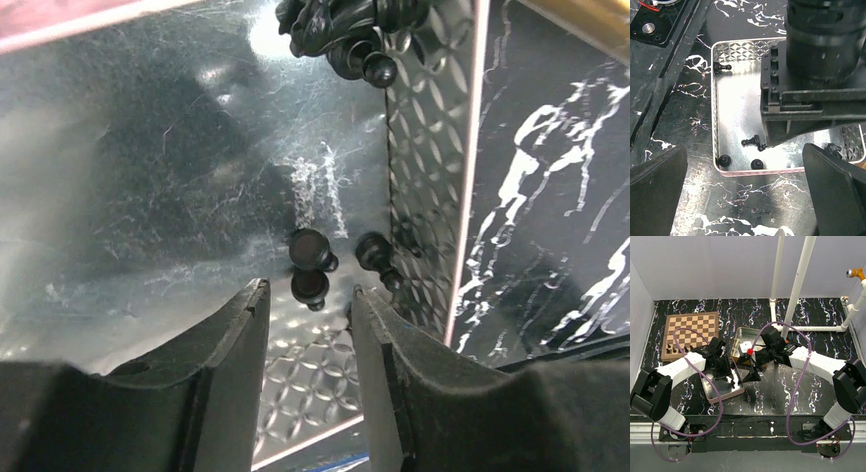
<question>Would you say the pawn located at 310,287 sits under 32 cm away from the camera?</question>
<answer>yes</answer>
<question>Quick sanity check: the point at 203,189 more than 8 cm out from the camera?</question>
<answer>yes</answer>
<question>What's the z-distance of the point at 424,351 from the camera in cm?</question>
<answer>8.5 cm</answer>
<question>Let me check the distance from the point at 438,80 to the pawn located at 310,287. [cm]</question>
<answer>9.7 cm</answer>
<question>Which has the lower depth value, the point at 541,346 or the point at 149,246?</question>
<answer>the point at 149,246</answer>
